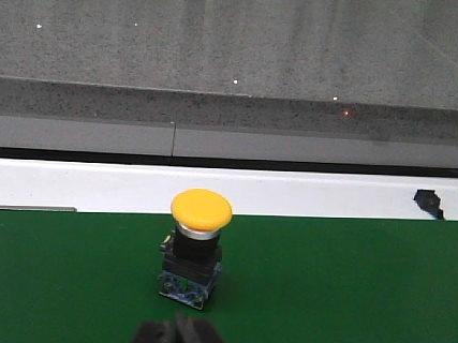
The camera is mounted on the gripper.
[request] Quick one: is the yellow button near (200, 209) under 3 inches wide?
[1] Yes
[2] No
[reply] 1
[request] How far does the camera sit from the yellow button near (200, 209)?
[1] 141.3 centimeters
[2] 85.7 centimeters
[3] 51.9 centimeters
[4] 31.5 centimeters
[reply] 4
